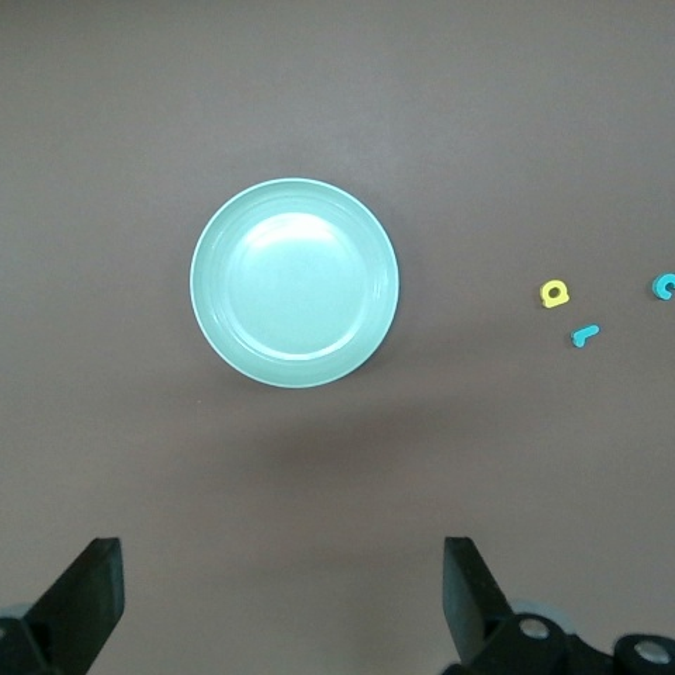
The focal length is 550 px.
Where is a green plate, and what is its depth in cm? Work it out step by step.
Position in the image: (294, 274)
Endpoints: (293, 179), (293, 387)
Size in the image = 387 - 179 = 208 px
Physical size ≈ 19.8 cm
Depth = focal length × physical size / size in the image = 550 × 19.8 / 208 = 52.4 cm
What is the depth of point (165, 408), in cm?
56.7
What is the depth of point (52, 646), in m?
0.113
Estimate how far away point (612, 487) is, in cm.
56.8
